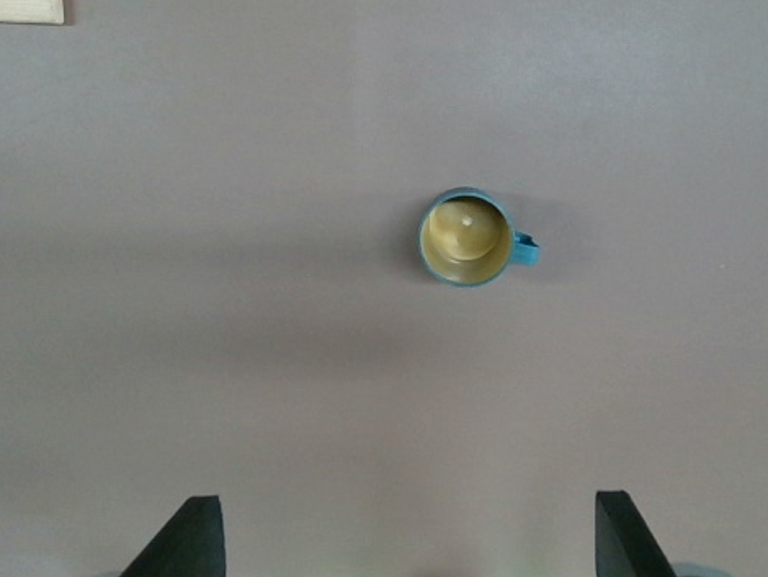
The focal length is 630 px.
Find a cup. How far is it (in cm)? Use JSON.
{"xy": [471, 239], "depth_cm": 62.6}
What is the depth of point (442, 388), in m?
0.668
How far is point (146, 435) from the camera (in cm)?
68.9
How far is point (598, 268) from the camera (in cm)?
63.7
